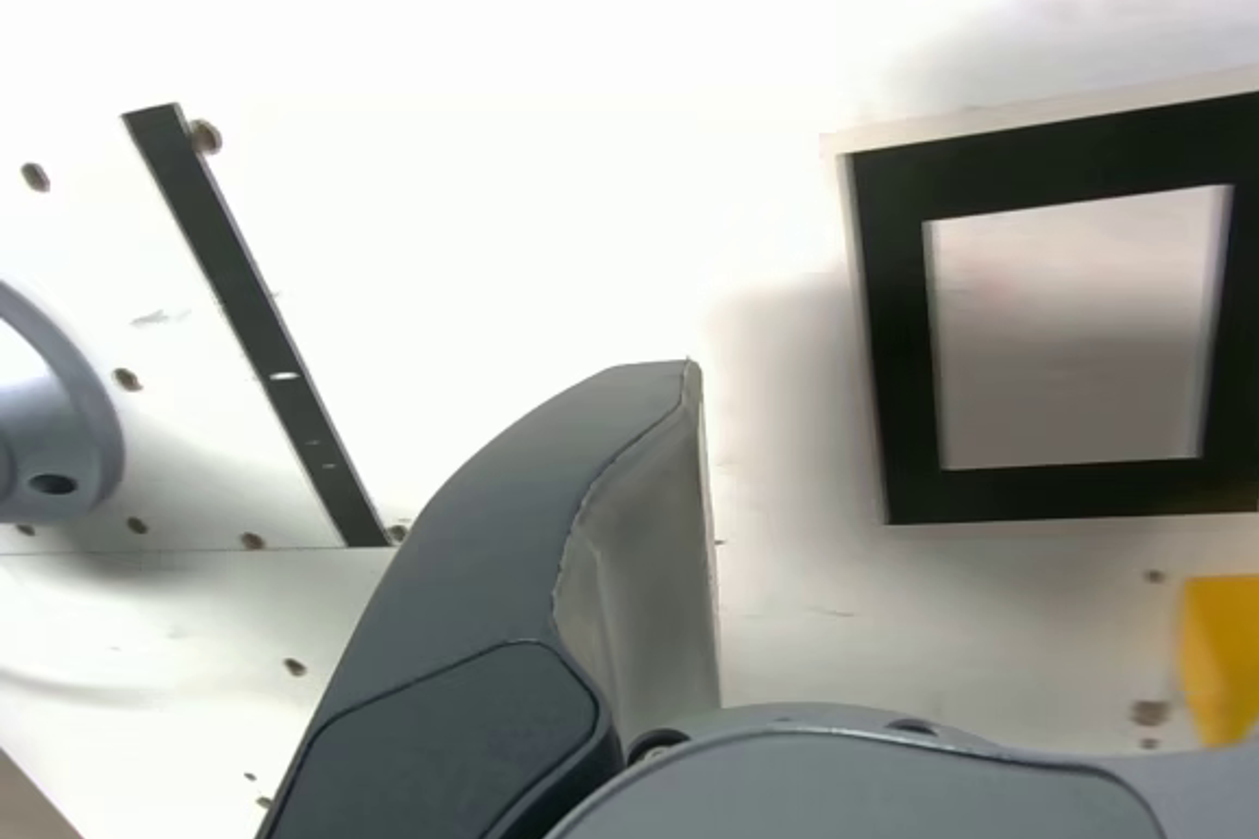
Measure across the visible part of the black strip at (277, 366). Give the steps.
Real span ≈ 14.9 cm
Edges: (149, 109), (367, 546)
Apparent span = sqrt((367 - 149)^2 + (546 - 109)^2) = 488 px
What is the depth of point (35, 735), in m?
0.432
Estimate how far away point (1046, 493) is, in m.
0.231
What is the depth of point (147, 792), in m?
0.440
